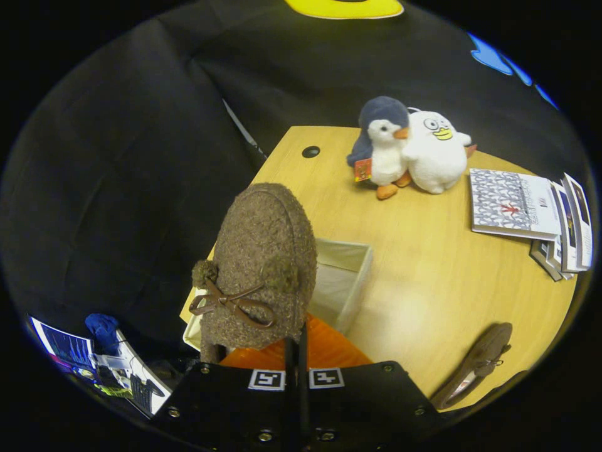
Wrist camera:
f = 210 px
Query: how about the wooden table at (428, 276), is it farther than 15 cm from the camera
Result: Yep.
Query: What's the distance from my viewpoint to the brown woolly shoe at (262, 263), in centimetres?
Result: 11.2
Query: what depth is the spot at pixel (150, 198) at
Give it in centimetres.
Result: 62.5
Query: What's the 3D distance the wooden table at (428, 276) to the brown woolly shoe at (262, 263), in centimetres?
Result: 36.8
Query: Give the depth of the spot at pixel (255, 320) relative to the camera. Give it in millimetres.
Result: 99
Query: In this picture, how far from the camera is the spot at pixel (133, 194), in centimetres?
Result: 56.0
